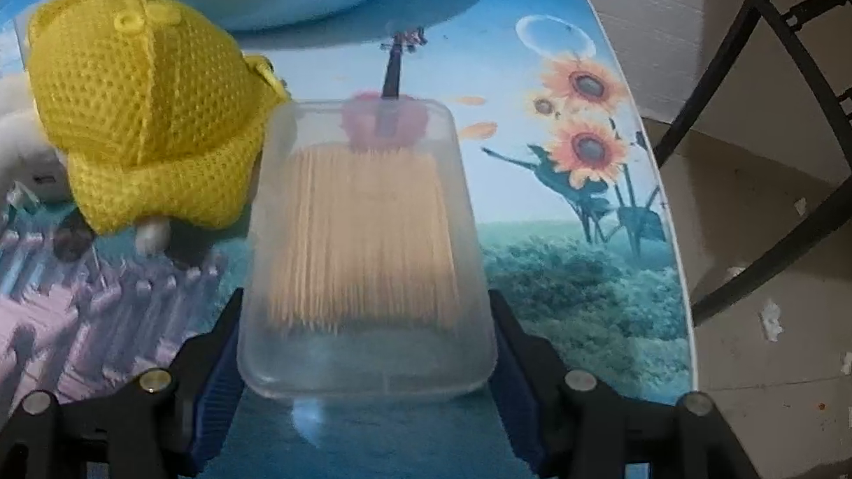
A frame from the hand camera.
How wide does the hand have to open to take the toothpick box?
59 mm

